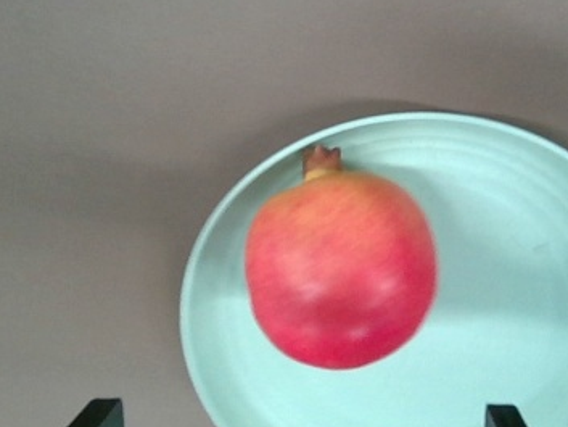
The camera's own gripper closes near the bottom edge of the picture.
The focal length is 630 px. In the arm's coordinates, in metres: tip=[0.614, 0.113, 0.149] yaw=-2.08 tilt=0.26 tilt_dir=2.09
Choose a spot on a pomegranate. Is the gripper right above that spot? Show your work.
Pomegranate: pixel (341, 258)
Spot straight below the gripper: (347, 283)
Offset right in the image ≈ -0.003 m
Offset up in the image ≈ 0.009 m
Image right, in the arm's axes = (cos(yaw), sin(yaw)) = (cos(-2.08), sin(-2.08)) = (-0.487, -0.873)
Image up, in the arm's axes = (-sin(yaw), cos(yaw)) = (0.873, -0.487)
Move = offset right × image right + offset up × image up = -0.003 × (-0.487, -0.873) + 0.009 × (0.873, -0.487) = (0.009, -0.002) m
Goal = tip + move = (0.614, 0.113) + (0.009, -0.002) = (0.623, 0.111) m
Distance to move = √(0.009² + (-0.002)²) = 0.009 m
Lined up (within 0.02 m)? 0.009 < 0.02, so yes
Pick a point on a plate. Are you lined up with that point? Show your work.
Plate: pixel (549, 323)
Spot straight below the gripper: (347, 283)
Offset right in the image ≈ 0.091 m
Offset up in the image ≈ -0.054 m
Image right, in the arm's axes = (cos(yaw), sin(yaw)) = (cos(-2.08), sin(-2.08)) = (-0.487, -0.873)
Image up, in the arm's axes = (-sin(yaw), cos(yaw)) = (0.873, -0.487)
Move = offset right × image right + offset up × image up = 0.091 × (-0.487, -0.873) + (-0.054) × (0.873, -0.487) = (-0.091, -0.053) m
Goal = tip + move = (0.614, 0.113) + (-0.091, -0.053) = (0.523, 0.060) m
Distance to move = √((-0.091)² + (-0.053)²) = 0.105 m
Lined up (within 0.02 m)? 0.105 ≥ 0.02, so no
